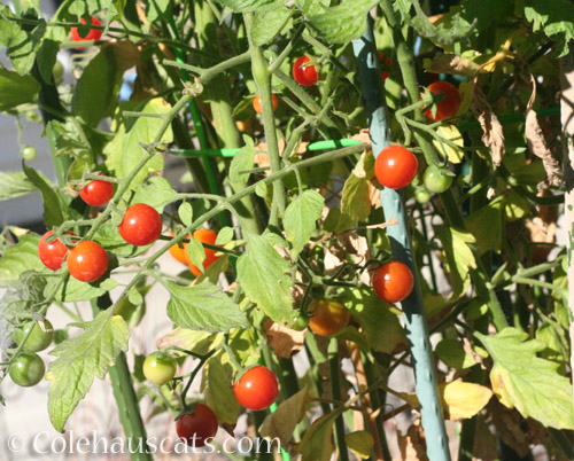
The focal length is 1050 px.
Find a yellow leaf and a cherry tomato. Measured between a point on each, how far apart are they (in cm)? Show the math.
Yellow leaf: pixel (464, 398), depth ≈ 65.9 cm
Cherry tomato: pixel (256, 388), depth ≈ 60.4 cm
Difference across the image ≈ 12.9 cm
Depth difference = 65.9 - 60.4 = 5.5 cm
Total distance = sqrt(difference across the image^2 + depth difference^2) = sqrt(12.9^2 + 5.5^2) = 14.0 cm
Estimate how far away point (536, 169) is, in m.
0.693
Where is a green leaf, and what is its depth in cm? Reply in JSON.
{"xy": [83, 364], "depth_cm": 55.1}
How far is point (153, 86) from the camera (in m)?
0.764
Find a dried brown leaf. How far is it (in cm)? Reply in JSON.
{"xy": [541, 141], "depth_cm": 59.7}
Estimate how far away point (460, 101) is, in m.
0.635
